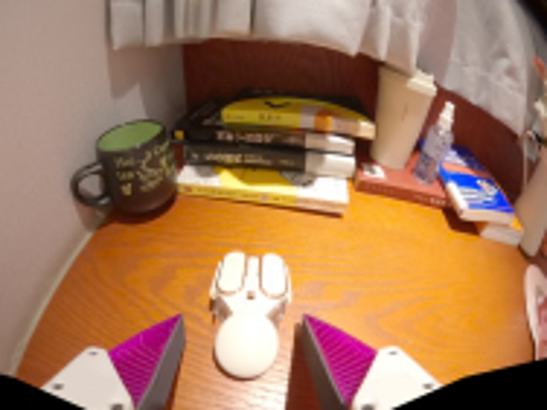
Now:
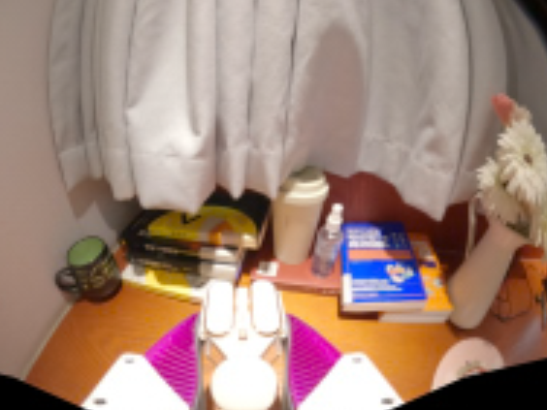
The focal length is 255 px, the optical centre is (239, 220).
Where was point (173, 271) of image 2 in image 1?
[262, 168]
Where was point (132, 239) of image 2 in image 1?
[193, 130]
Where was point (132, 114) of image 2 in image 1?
out of view
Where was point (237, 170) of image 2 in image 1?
[386, 28]
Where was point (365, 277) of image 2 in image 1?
[467, 186]
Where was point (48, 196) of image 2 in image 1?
[82, 53]
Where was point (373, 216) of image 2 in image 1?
hidden
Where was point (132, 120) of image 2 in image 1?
out of view
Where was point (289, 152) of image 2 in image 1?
[420, 35]
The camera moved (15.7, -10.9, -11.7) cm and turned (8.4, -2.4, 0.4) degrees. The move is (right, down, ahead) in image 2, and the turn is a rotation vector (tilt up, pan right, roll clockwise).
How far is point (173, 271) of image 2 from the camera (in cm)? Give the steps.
Match in image 1: (262, 168)
Lens distortion: small
Corrected for the turn = (262, 168) rotated by (-8.4, 2.4, -0.4) degrees = (272, 206)
Shift in x = 272 − 173 = 99 px
Pixels from centre = 272 − 239 = 33 px
Depth = (focal length × move right − pixels from centre × move ahead) / shift = (255 × 15.7 − 33 × (-11.7)) / 99 = (4003.5 − (-386.1)) / 99 = 4389.6 / 99 = 44.3 cm
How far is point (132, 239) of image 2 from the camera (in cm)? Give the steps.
Match in image 1: (193, 130)
Lens distortion: too large to triangulate
Estimated depth ≈ 45.6 cm
